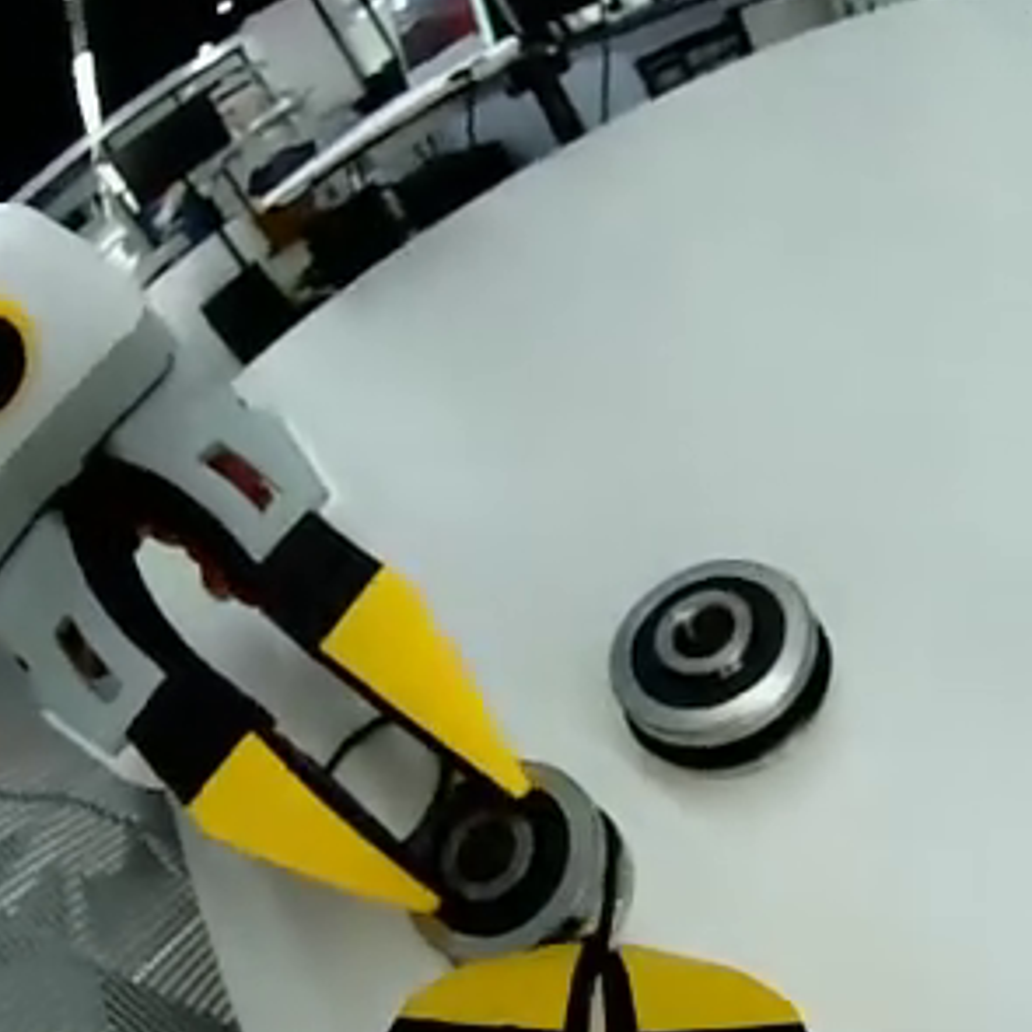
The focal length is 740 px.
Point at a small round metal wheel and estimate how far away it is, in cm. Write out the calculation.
Position in the image: (722, 662)
Edge pixels: (625, 713), (813, 619)
Apparent size = √((813 - 625)² + (713 - 619)²) = 210 px
Actual size ≈ 4.0 cm
Depth = focal length · actual size / apparent size = 740 · 4.0 / 210 = 14.1 cm
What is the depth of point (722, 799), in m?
0.14
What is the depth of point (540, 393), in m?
0.28
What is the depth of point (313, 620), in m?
0.13
